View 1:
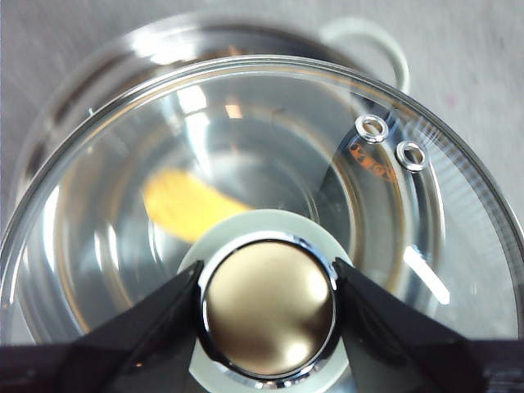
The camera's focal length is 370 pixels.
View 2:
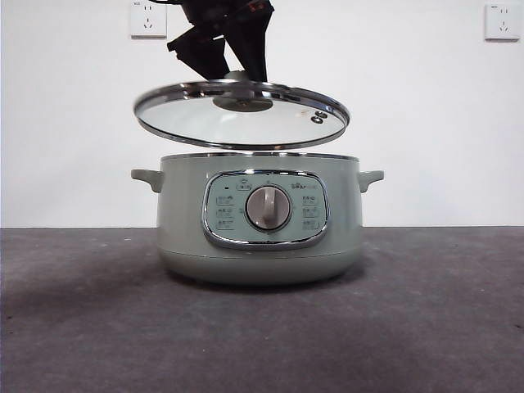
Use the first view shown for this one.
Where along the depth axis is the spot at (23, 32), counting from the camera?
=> approx. 357 millimeters
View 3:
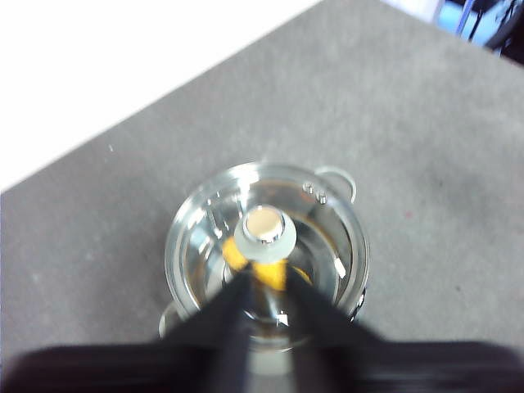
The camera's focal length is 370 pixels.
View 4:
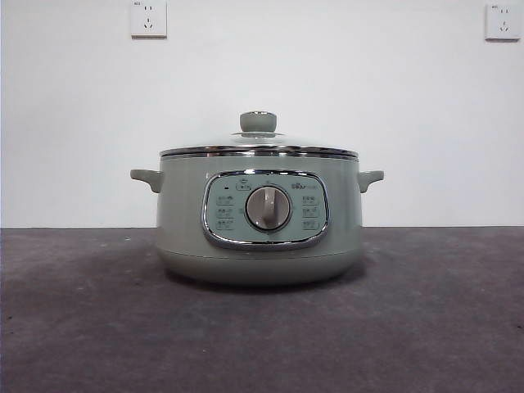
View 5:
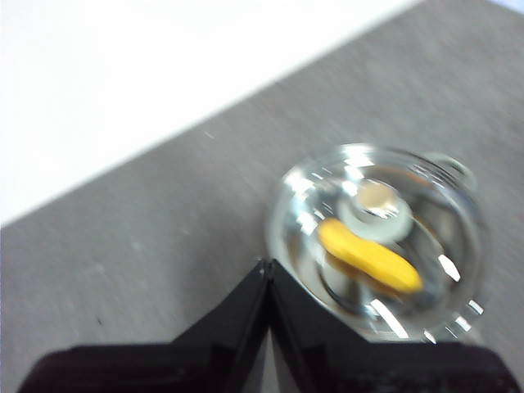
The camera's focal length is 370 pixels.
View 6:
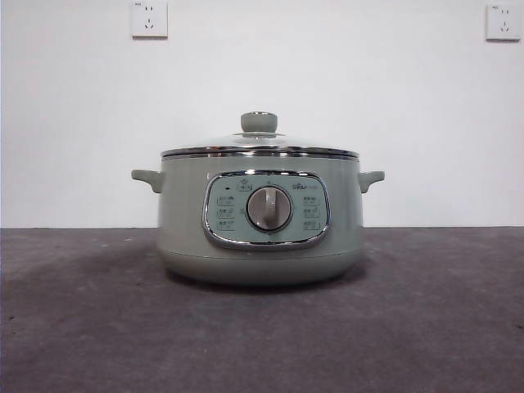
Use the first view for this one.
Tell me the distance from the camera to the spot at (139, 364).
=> approx. 77 millimeters
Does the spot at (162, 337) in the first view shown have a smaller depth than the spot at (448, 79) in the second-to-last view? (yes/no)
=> yes
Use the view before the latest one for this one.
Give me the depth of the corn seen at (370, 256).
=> approx. 468 millimeters
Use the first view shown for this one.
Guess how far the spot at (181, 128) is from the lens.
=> approx. 202 millimeters
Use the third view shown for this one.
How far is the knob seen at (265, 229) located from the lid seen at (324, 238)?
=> approx. 168 millimeters
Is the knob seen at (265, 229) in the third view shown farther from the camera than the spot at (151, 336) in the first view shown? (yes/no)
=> yes
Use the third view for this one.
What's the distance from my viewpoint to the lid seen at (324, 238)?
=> approx. 537 millimeters
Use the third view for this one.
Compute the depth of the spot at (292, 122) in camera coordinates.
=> approx. 734 millimeters
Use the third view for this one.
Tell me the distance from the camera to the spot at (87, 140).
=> approx. 731 millimeters
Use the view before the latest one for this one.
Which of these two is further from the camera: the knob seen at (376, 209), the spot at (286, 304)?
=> the knob seen at (376, 209)
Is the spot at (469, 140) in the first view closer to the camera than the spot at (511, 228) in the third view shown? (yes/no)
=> yes
